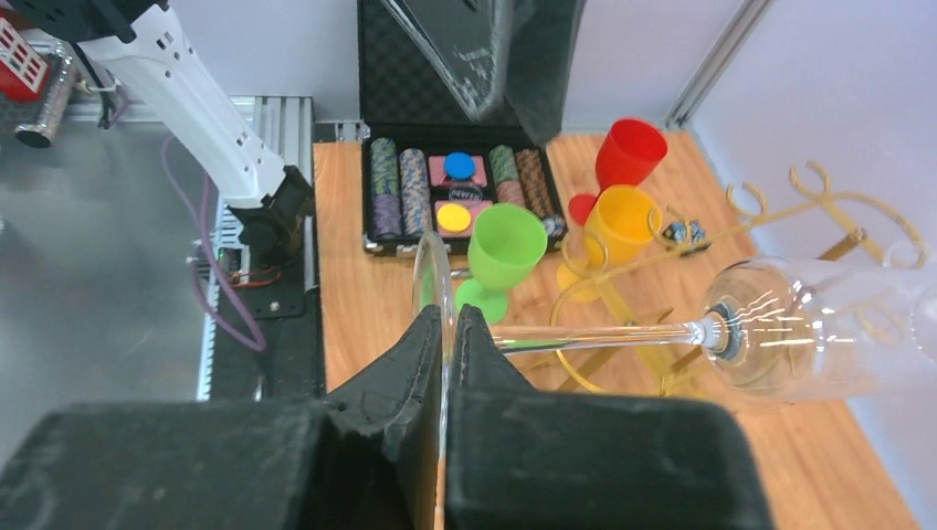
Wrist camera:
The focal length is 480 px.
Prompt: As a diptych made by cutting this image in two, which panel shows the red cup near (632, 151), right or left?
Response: Right.

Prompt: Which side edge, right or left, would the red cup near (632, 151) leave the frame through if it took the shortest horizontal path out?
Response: Right.

